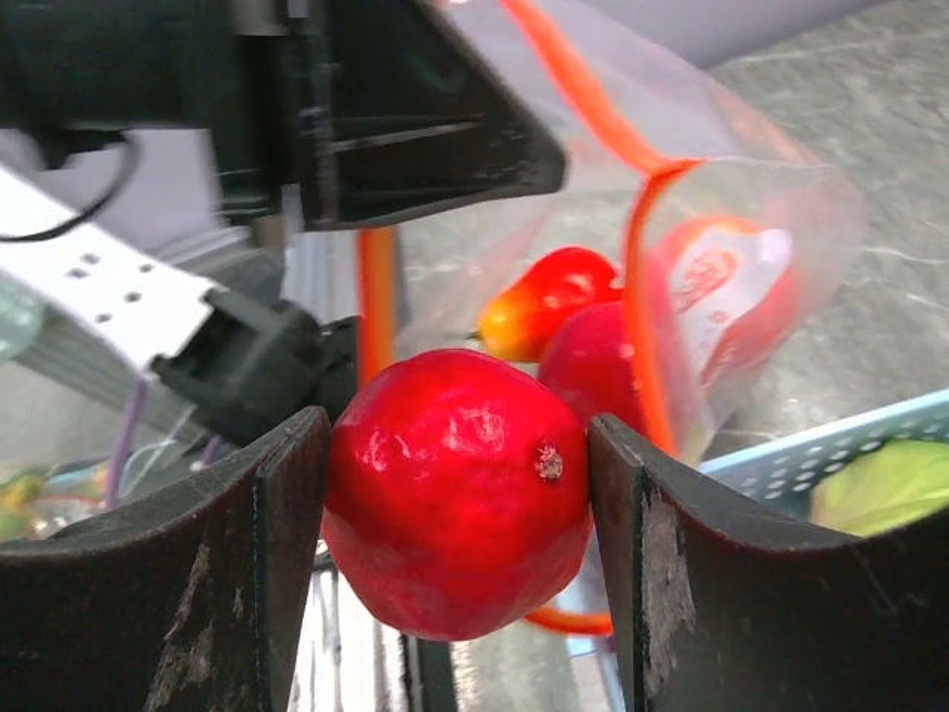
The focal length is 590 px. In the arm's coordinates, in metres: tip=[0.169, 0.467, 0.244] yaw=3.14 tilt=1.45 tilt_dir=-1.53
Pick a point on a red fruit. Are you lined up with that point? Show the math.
Red fruit: at (460, 519)
Where the gripper would land if lowered straight down: (473, 417)
Offset right in the image: about 0.002 m
Offset up in the image: about -0.029 m
Image right, in the arm's axes = (cos(yaw), sin(yaw)) = (cos(3.14), sin(3.14)) = (-1.000, 0.002)
Image up, in the arm's axes = (-sin(yaw), cos(yaw)) = (-0.002, -1.000)
Move = offset right * image right + offset up * image up = 0.002 * (-1.000, 0.002) + (-0.029) * (-0.002, -1.000) = (-0.002, 0.029) m
New position = tip + move = (0.169, 0.467) + (-0.002, 0.029) = (0.167, 0.496) m
Length of the move = sqrt((-0.002)^2 + 0.029^2) = 0.029 m
Lined up (within 0.02 m)? 0.029 >= 0.02, so no
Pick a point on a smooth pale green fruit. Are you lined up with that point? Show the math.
Smooth pale green fruit: at (894, 485)
Where the gripper would land if lowered straight down: (473, 417)
Offset right in the image: about 0.137 m
Offset up in the image: about 0.016 m (as if seen from straight overhead; perspective puts the point's pixel below the landing spot)
Image right, in the arm's axes = (cos(yaw), sin(yaw)) = (cos(3.14), sin(3.14)) = (-1.000, 0.002)
Image up, in the arm's axes = (-sin(yaw), cos(yaw)) = (-0.002, -1.000)
Move = offset right * image right + offset up * image up = 0.137 * (-1.000, 0.002) + 0.016 * (-0.002, -1.000) = (-0.137, -0.016) m
New position = tip + move = (0.169, 0.467) + (-0.137, -0.016) = (0.032, 0.451) m
Length of the move = sqrt((-0.137)^2 + (-0.016)^2) = 0.138 m
Lined up (within 0.02 m)? 0.138 >= 0.02, so no
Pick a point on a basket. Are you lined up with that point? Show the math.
Basket: at (776, 473)
Where the gripper would land if lowered straight down: (473, 417)
Offset right in the image: about 0.099 m
Offset up in the image: about 0.037 m (as if seen from straight overhead; perspective puts the point's pixel below the landing spot)
Image right, in the arm's axes = (cos(yaw), sin(yaw)) = (cos(3.14), sin(3.14)) = (-1.000, 0.002)
Image up, in the arm's axes = (-sin(yaw), cos(yaw)) = (-0.002, -1.000)
Move = offset right * image right + offset up * image up = 0.099 * (-1.000, 0.002) + 0.037 * (-0.002, -1.000) = (-0.099, -0.037) m
New position = tip + move = (0.169, 0.467) + (-0.099, -0.037) = (0.070, 0.430) m
Length of the move = sqrt((-0.099)^2 + (-0.037)^2) = 0.106 m
Lined up (within 0.02 m)? 0.106 >= 0.02, so no
